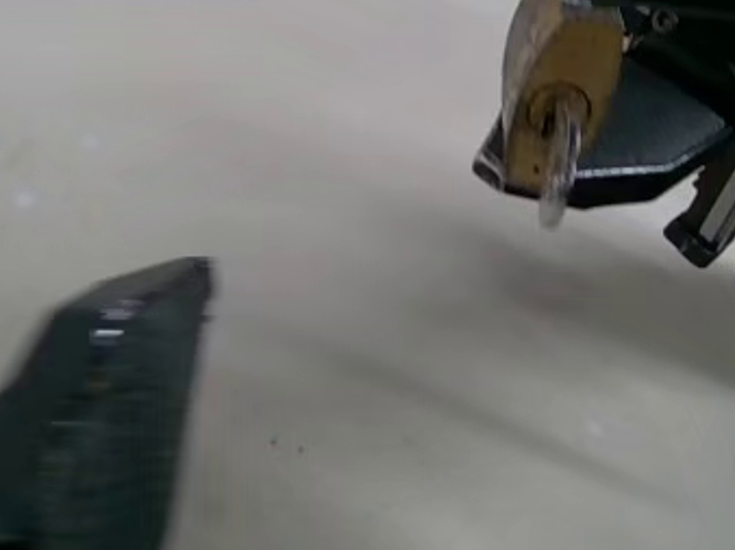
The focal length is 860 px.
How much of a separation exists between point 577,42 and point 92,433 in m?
0.063

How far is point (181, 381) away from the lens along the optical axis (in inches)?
3.62

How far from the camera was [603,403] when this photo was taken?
0.269 meters

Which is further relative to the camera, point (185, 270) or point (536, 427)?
point (536, 427)

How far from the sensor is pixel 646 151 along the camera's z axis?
12.8 cm

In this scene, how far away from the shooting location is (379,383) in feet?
0.785

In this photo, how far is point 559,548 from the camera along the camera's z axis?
0.224 m

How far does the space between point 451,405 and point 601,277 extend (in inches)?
4.05

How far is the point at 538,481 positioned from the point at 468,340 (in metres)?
0.049

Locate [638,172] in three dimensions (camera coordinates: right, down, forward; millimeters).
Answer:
(40, -15, 123)

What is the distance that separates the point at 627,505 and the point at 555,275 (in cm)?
9.2

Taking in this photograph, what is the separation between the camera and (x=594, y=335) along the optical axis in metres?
0.291

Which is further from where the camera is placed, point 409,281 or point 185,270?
point 409,281

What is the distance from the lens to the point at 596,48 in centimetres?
9.2

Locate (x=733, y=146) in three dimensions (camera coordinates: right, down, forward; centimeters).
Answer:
(6.9, -2.4, 15.6)

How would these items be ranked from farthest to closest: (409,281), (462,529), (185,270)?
(409,281) > (462,529) > (185,270)

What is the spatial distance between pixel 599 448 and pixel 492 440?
0.036 metres

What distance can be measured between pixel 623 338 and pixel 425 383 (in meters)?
0.089

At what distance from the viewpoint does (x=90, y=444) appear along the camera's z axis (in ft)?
0.224

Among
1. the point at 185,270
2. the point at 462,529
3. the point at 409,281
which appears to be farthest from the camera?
the point at 409,281

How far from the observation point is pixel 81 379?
0.233 feet

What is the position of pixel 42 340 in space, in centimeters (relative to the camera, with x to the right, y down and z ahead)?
(-2.8, 0.6, 7.6)
